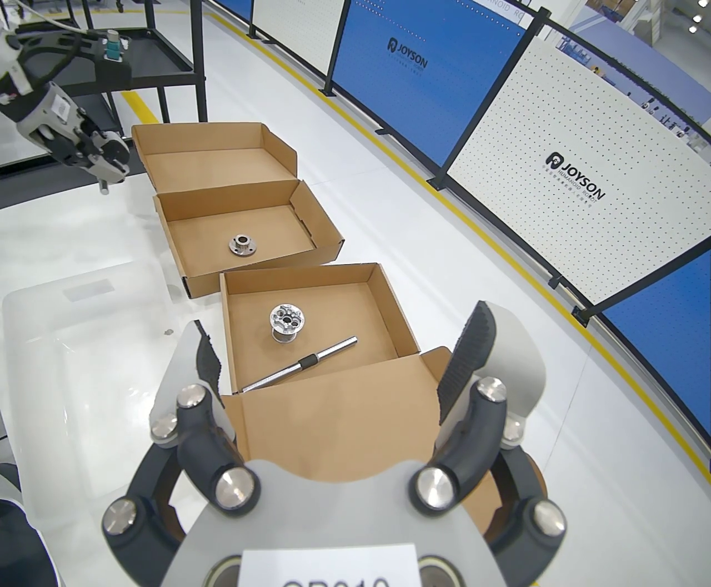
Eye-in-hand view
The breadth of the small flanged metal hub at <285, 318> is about 54 mm.
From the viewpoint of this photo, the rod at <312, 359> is 460 mm away.
